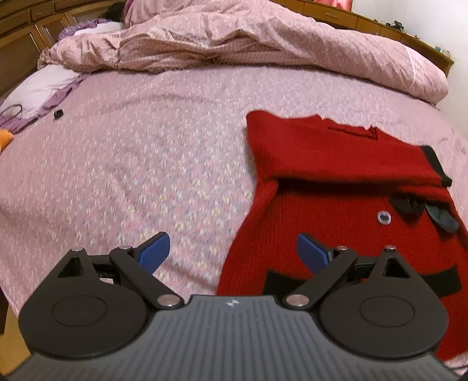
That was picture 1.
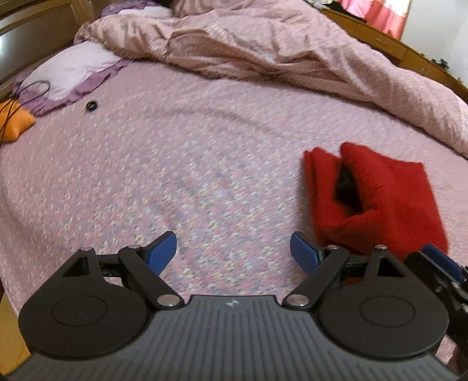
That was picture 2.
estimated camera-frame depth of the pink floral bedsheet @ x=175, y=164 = 32 cm
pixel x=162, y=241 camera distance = 12 cm
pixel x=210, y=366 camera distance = 4 cm
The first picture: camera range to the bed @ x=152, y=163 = 31 cm
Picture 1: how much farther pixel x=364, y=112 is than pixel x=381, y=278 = 41 cm
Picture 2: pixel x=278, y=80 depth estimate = 59 cm
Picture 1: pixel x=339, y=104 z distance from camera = 49 cm
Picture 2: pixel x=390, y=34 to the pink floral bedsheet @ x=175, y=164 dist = 286 cm
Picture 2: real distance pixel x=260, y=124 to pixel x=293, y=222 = 22 cm
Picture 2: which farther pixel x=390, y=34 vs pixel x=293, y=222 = pixel x=390, y=34
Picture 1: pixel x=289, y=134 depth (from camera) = 32 cm
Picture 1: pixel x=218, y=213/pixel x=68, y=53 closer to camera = pixel x=218, y=213
